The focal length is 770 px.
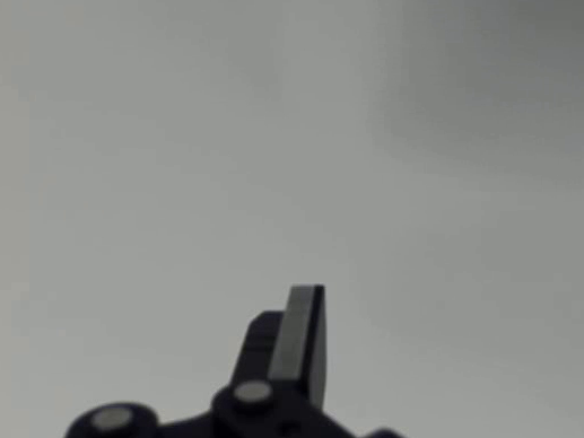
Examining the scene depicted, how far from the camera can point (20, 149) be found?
236 mm

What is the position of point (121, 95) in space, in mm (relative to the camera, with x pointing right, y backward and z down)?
(-47, -223, -35)

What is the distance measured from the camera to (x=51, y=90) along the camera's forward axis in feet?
0.752

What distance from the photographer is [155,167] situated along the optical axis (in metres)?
0.224

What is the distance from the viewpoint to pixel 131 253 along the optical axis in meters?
0.231

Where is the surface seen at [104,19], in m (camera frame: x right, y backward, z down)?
(-0.051, -0.219, -0.055)

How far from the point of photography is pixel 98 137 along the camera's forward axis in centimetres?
22.8

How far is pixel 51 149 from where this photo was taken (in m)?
0.233

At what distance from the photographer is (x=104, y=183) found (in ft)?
0.754

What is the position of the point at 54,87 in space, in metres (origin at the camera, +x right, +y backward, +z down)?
(-0.066, -0.229, -0.037)

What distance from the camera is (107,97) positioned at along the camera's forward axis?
0.224 meters

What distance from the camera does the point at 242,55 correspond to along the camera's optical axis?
209mm
